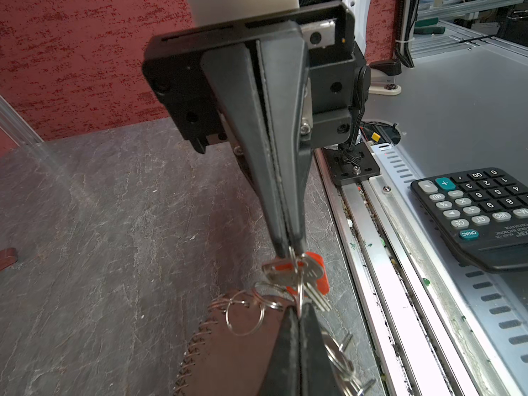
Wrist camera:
How far ahead of the fingertips, along the gripper's axis, is the calculator at [504, 230]? Answer: 12.5 cm
How far is it from the fingertips to the blue key at [444, 183]? Answer: 27.8 cm
Estimate how far the calculator at [504, 230] sits to the left or right of the gripper tips. Answer: right by 20.3 cm
